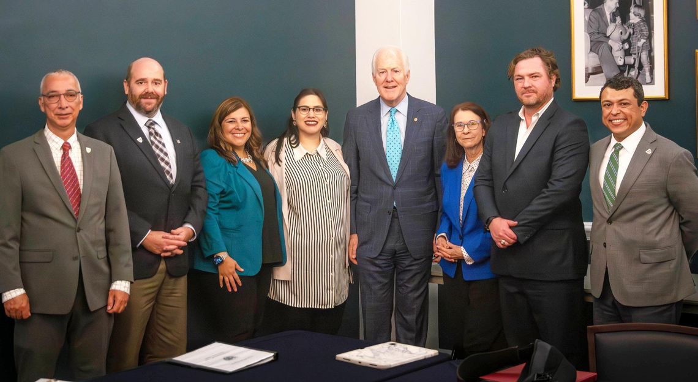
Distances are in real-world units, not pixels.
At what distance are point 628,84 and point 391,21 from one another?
7.76ft

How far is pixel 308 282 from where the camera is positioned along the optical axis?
169 inches

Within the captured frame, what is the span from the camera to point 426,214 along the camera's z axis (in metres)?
4.35

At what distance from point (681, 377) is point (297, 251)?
93.5 inches

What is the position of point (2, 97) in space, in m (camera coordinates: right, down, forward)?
(-1.70, -0.46, 3.58)

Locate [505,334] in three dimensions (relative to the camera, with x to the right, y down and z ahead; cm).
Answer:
(84, 77, 394)

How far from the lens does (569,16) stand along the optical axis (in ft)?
15.9

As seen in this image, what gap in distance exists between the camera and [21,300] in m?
3.15

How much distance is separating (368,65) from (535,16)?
49.1 inches

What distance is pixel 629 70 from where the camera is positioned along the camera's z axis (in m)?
4.60

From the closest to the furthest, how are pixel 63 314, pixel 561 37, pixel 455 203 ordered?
1. pixel 63 314
2. pixel 455 203
3. pixel 561 37

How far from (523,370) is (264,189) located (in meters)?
2.48

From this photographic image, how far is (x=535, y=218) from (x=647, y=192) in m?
0.54

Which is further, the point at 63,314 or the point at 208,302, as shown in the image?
the point at 208,302

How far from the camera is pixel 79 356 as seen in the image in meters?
3.38

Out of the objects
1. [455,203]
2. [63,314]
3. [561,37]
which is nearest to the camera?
[63,314]

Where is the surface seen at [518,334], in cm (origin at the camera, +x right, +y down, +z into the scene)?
(89, 75, 385)

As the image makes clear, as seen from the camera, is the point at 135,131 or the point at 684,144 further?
the point at 684,144

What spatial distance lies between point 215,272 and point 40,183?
1.17 metres

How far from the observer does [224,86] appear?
4605mm

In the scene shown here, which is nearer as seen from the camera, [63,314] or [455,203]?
[63,314]

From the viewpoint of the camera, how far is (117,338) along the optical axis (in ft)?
12.1

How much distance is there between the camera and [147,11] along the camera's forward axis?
4188mm
